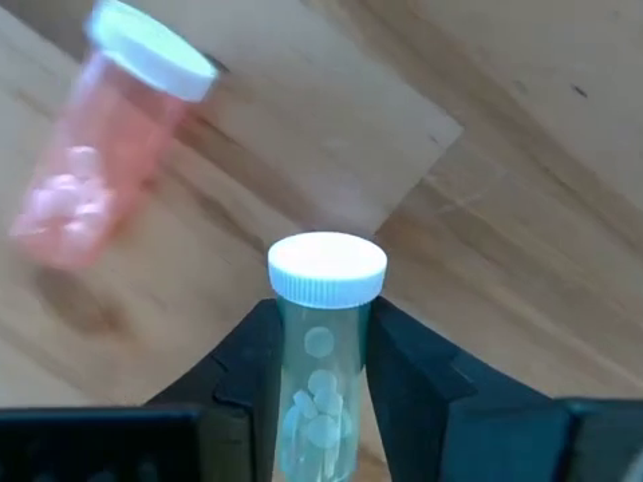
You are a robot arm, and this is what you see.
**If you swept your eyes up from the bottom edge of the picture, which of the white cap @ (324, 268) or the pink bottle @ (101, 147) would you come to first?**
the white cap

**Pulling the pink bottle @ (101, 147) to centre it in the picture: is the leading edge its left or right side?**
right

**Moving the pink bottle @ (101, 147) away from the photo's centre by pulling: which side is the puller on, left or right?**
left

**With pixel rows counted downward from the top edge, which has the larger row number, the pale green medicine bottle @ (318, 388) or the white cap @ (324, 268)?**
the pale green medicine bottle

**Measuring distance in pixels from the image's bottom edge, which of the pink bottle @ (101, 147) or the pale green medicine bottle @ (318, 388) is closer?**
the pale green medicine bottle

